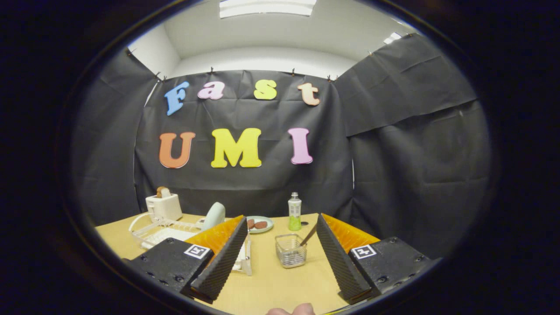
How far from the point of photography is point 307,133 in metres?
1.049

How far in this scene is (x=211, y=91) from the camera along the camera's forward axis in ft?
3.039

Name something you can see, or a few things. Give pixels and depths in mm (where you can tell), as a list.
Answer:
- light wooden bench (271, 285)
- green-filled bottle (294, 212): 602 mm
- pale blue-green plate (214, 215): 306 mm
- white toaster (164, 205)
- small clear square basket (290, 250)
- white wire dish rack (164, 229)

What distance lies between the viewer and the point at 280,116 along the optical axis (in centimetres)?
104.3

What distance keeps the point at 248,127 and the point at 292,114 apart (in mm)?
364

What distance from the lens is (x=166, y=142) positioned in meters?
0.785

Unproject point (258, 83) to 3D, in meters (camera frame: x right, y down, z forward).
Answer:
(-0.224, -0.774, 1.041)

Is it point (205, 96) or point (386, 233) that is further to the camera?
point (205, 96)

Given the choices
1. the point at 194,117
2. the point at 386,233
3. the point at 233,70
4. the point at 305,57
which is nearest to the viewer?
the point at 386,233

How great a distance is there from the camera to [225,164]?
89.1cm

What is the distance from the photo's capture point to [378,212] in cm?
73.1

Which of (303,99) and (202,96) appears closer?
(202,96)

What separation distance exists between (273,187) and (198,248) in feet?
2.874

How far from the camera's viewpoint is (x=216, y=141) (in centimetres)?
90.1

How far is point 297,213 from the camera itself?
603mm

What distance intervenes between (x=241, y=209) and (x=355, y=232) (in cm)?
89.0

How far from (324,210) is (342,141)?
64.5 cm

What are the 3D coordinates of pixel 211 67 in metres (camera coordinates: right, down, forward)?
(-0.717, -1.068, 0.943)
